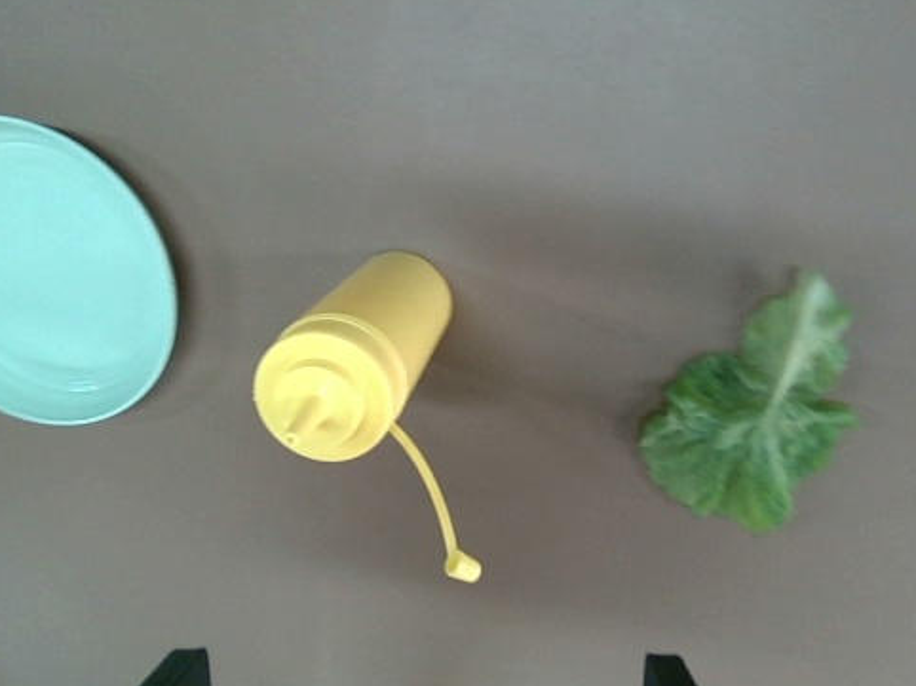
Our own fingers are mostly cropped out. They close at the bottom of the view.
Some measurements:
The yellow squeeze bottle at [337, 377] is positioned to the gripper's left.
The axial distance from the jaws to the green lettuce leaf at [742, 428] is 29.1 centimeters.
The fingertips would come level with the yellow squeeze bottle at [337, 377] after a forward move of 15.0 centimeters.
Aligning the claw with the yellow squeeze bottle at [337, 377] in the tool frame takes 4.9 centimeters to the left and 5.4 centimeters up.
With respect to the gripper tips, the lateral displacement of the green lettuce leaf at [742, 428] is 17.3 centimeters to the right.
